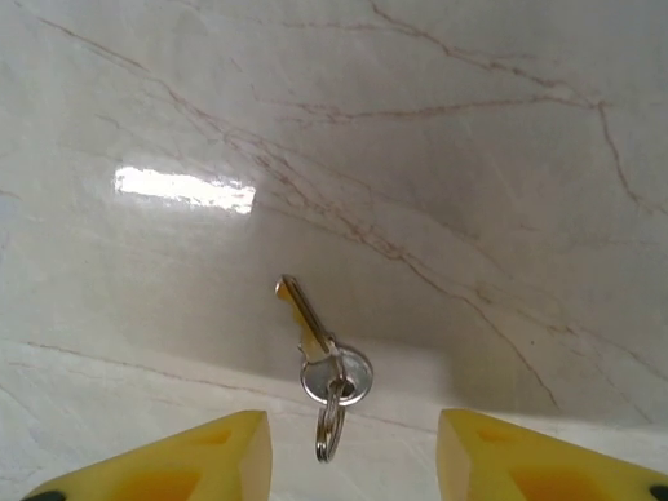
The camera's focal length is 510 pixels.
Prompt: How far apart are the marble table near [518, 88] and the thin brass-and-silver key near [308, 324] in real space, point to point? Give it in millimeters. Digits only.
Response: 55

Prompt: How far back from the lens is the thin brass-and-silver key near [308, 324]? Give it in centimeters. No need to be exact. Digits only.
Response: 10

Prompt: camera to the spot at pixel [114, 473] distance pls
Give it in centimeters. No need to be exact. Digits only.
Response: 7

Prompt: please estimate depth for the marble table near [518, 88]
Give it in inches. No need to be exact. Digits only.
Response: 3

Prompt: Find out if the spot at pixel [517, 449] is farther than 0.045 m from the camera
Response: yes

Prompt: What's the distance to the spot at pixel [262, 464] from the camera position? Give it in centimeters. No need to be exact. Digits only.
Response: 9

